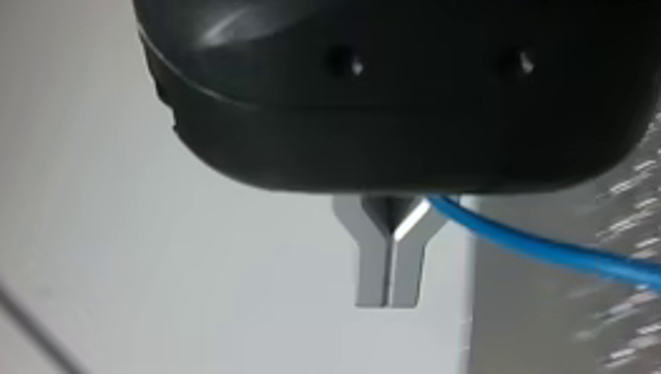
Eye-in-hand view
Q1. What is the depth value of point [302, 249], in centimetres? Answer in JSON.
A1. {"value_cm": 40.2}

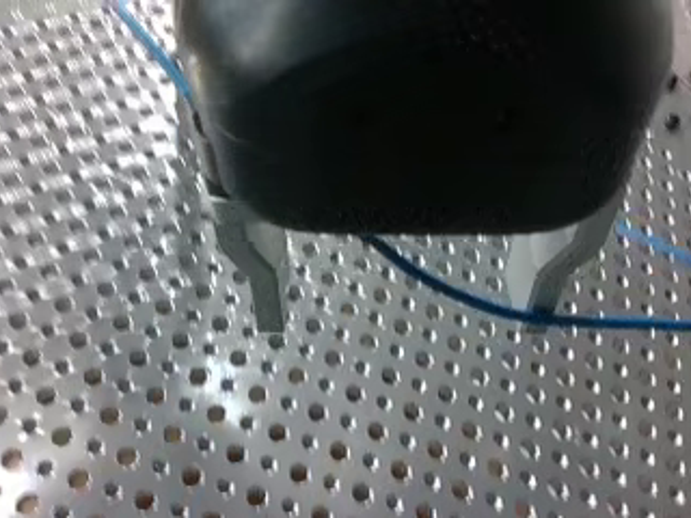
Q2. What is the depth value of point [635, 465], in centimetres? Answer in JSON.
A2. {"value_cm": 30.5}

